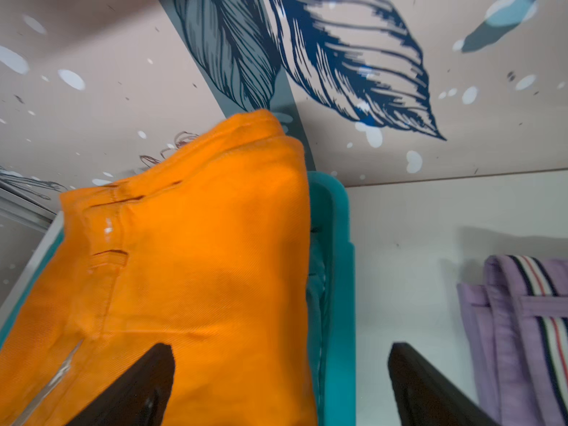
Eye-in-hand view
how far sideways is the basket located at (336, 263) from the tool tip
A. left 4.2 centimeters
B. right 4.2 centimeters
B. right 4.2 centimeters
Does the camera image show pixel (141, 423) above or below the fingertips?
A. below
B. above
A. below
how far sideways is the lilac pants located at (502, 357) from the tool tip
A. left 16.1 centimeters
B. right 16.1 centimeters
B. right 16.1 centimeters
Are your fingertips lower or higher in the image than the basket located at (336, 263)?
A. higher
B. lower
B. lower
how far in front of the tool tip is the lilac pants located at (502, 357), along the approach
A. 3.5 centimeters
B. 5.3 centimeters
B. 5.3 centimeters
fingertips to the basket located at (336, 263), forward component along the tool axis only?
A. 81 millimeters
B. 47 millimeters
A. 81 millimeters
